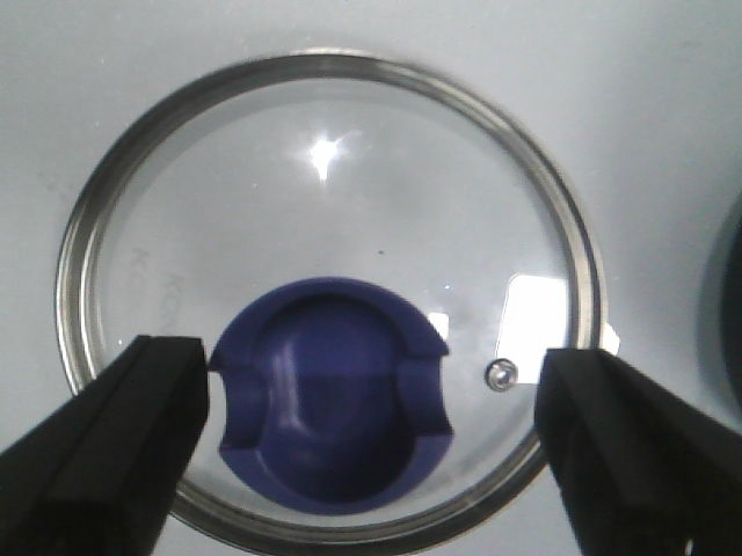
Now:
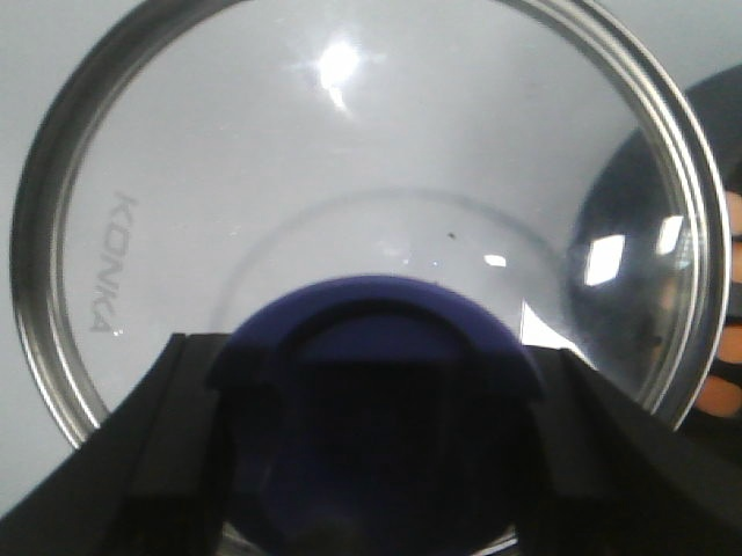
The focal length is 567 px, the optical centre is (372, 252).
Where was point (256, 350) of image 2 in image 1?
on the gripper
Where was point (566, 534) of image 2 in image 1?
on the gripper
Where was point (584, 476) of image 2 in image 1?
on the gripper
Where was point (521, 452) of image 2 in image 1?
on the gripper
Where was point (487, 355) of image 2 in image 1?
on the gripper
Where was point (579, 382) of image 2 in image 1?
on the gripper
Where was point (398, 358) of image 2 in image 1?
moved
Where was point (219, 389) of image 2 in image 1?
on the gripper
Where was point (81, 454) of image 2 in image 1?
on the gripper
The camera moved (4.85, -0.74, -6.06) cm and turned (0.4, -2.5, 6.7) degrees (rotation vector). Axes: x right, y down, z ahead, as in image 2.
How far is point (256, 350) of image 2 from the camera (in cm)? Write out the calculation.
Same point in image 1: it moves with the camera, so can't triangulate
Estimated depth ≈ 9.1 cm
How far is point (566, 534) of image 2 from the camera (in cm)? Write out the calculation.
Same point in image 1: it moves with the camera, so can't triangulate
Estimated depth ≈ 7.9 cm
